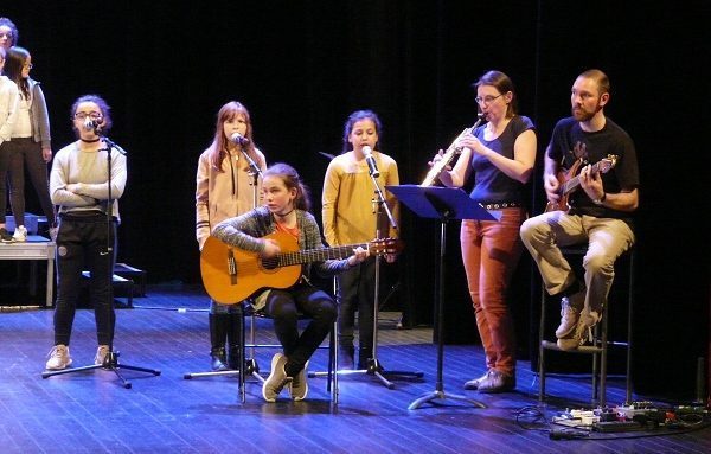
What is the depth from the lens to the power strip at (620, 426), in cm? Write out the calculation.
Opposite edges: (592, 427), (641, 426)
Actual size across the view ~ 24.8 cm
Size in the image = sqrt((641 - 592)**2 + (427 - 426)**2) = 49 px
Focal length ~ 1950 px
Depth = focal length * actual size / size in the image = 1950 * 24.8 / 49 = 986.9 cm
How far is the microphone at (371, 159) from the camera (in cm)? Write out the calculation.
Opposite edges: (365, 145), (376, 177)
Actual size across the view ~ 19.5 cm
Size in the image = sqrt((376 - 365)**2 + (177 - 145)**2) = 34 px
Depth = focal length * actual size / size in the image = 1950 * 19.5 / 34 = 1118.4 cm
